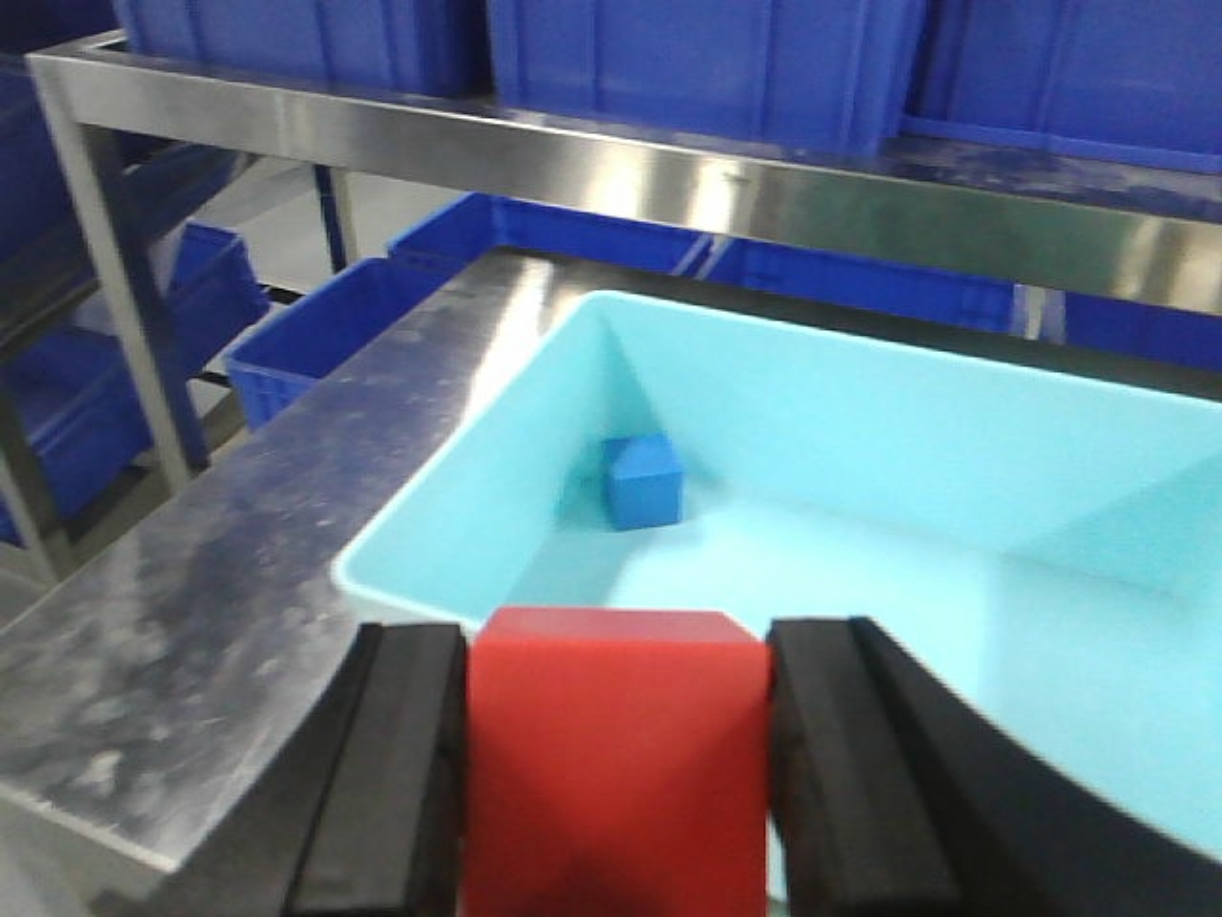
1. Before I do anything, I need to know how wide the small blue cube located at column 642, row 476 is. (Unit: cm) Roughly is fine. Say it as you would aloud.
Four centimetres
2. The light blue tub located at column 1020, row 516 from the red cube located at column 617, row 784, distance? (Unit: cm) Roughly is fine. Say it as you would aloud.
Forty centimetres
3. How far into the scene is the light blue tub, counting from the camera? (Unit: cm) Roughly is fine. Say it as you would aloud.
Forty-six centimetres
